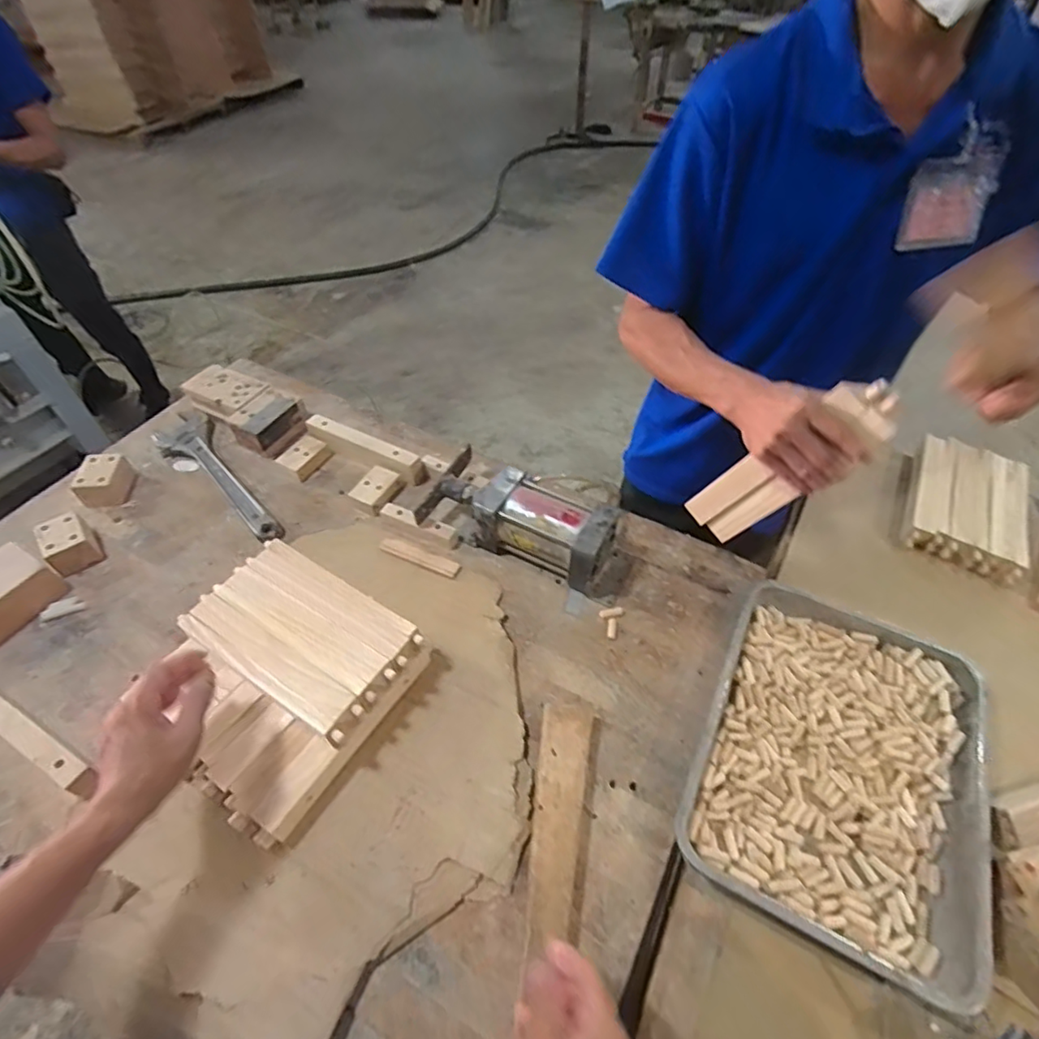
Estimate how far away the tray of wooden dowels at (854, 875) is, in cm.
66.0
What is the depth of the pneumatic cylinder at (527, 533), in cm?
83.8
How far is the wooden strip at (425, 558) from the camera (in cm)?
83.9
